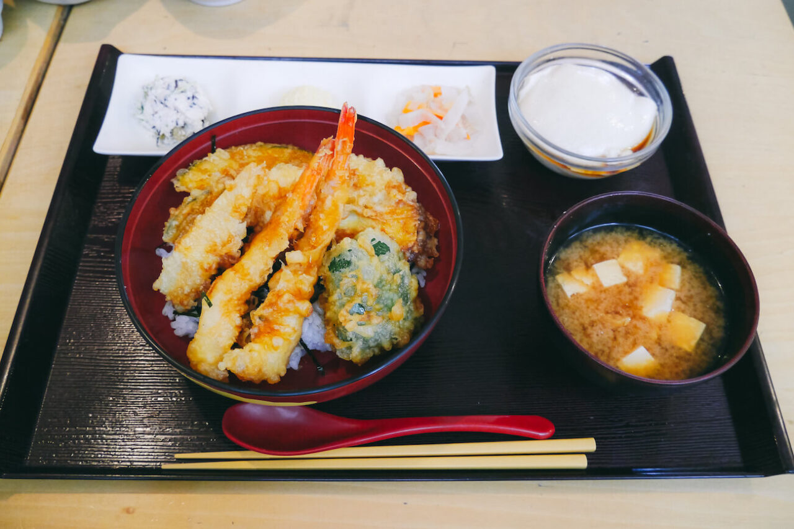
Question: Which one's longer overall, the blurred white dish at pixel 281,79 or the wooden chopstick at pixel 389,463?
(A) the wooden chopstick
(B) the blurred white dish
Answer: B

Question: Which one's longer overall, the pair of chopsticks or the red plastic spoon?
(A) the red plastic spoon
(B) the pair of chopsticks
Answer: B

Question: Hey, which is nearer the camera, the red plastic spoon or the blurred white dish at pixel 281,79?
(A) the blurred white dish
(B) the red plastic spoon
Answer: B

Question: Estimate the true distance between the blurred white dish at pixel 281,79 and the pair of chopsticks at pixel 409,459.
(A) 28 centimeters
(B) 52 centimeters
(C) 15 centimeters
Answer: A

Question: What's the depth of the pair of chopsticks in this frame?
(A) 53 centimeters
(B) 28 centimeters
(C) 15 centimeters
(D) 99 centimeters
Answer: B

